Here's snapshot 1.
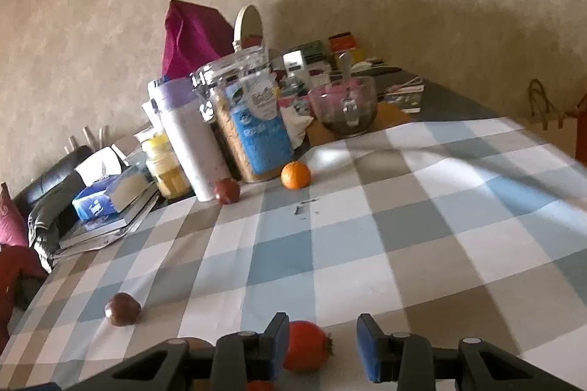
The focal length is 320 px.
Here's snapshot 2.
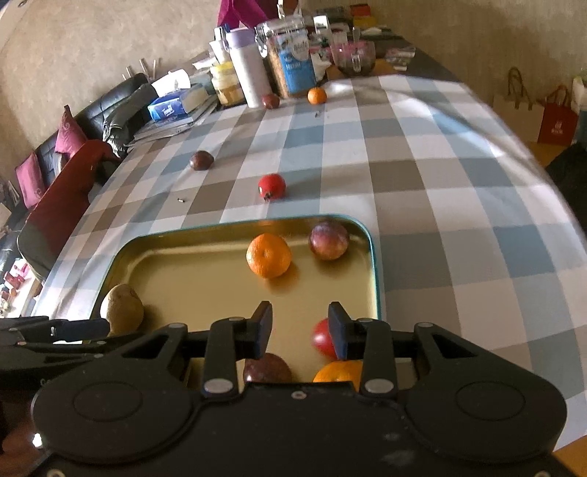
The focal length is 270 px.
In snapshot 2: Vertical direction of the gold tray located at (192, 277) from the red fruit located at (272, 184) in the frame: down
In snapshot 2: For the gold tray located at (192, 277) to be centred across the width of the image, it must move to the right.
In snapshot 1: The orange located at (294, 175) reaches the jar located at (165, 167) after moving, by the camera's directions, 23.1 centimetres left, 4.1 centimetres up and 8.9 centimetres forward.
